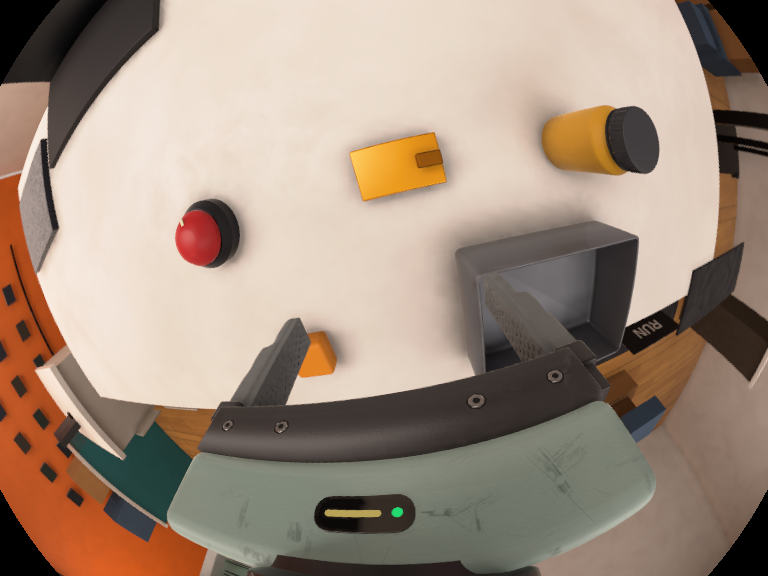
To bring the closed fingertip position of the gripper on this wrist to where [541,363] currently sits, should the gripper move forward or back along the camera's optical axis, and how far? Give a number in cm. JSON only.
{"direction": "back", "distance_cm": 9.5}

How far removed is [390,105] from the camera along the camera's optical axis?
9.08 inches

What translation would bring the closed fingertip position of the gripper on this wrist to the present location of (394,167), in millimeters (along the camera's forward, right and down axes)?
(91, 6, -135)

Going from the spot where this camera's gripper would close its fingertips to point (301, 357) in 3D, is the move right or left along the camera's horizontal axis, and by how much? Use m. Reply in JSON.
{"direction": "left", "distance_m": 0.052}

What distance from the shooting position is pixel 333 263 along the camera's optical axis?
306mm

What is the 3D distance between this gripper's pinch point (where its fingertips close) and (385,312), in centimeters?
18.0

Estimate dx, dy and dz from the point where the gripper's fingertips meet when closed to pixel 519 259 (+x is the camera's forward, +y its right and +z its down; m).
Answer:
(0.069, 0.122, -0.041)

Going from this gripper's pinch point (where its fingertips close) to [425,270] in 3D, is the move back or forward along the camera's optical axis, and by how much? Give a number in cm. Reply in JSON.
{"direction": "forward", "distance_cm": 15.5}

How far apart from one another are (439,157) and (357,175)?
8.4cm

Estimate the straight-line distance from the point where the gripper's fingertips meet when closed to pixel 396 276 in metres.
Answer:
0.162

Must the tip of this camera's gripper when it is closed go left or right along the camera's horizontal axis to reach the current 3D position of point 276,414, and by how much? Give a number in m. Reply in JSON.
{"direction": "left", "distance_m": 0.035}

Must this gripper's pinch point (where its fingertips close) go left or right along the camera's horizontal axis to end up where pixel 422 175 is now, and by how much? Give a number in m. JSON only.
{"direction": "right", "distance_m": 0.034}

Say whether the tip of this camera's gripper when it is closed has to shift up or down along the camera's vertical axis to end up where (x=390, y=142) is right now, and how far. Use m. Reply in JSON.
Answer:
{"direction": "up", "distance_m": 0.159}

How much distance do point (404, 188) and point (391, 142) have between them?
0.050 meters

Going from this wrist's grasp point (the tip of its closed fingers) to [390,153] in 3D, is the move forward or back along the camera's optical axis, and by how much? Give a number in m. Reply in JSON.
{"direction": "forward", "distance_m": 0.085}

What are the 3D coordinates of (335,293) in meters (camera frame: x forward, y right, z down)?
(0.322, -0.060, 0.007)

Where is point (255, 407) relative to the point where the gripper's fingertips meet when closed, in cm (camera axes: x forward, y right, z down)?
(-8.4, -4.4, 2.3)

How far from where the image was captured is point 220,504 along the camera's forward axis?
3.6 centimetres

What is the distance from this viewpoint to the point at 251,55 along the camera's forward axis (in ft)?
0.643

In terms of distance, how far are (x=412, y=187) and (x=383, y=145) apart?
52 millimetres
